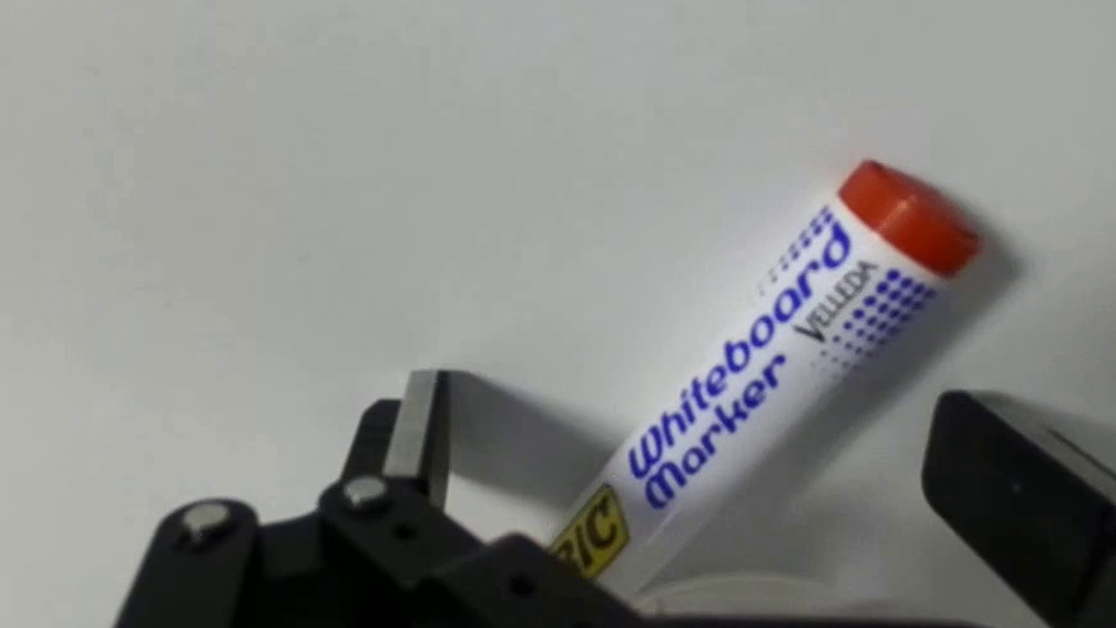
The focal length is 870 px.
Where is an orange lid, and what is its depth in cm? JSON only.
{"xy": [894, 202], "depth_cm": 11.9}
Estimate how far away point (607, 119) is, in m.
0.13
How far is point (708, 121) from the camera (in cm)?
13.0
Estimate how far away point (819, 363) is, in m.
0.13
